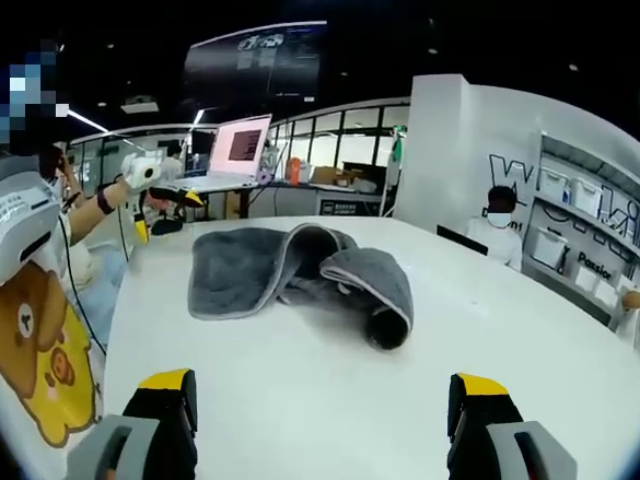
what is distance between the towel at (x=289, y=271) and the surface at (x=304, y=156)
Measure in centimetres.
554.3
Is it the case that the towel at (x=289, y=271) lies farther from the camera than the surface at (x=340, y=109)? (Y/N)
N
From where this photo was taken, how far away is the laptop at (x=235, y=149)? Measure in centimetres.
78.8
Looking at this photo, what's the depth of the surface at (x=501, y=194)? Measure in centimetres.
118.9
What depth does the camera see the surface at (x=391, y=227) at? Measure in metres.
0.985
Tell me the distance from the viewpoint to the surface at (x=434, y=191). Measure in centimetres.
239.9
